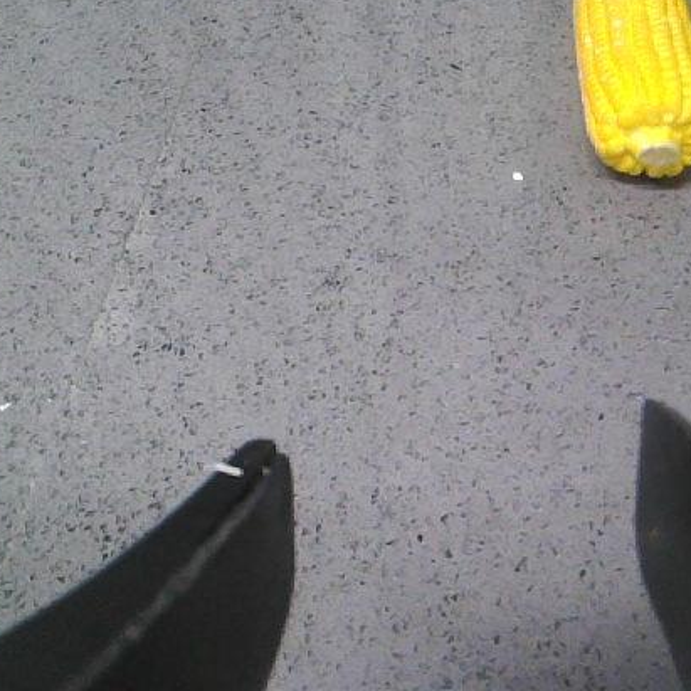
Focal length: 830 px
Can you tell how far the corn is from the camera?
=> In this image, the depth of the corn is roughly 33.9 centimeters.
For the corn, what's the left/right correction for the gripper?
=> Centering the tool tip on the corn calls for a sideways translation of 7.2 centimeters right.
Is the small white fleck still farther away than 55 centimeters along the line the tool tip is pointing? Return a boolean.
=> False
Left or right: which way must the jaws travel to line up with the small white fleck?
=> Relative to the gripper, the small white fleck is on the right.
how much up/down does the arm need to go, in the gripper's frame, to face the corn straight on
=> In the tool frame, the up-or-down offset from the tool line to the corn is 4.0 centimeters up.
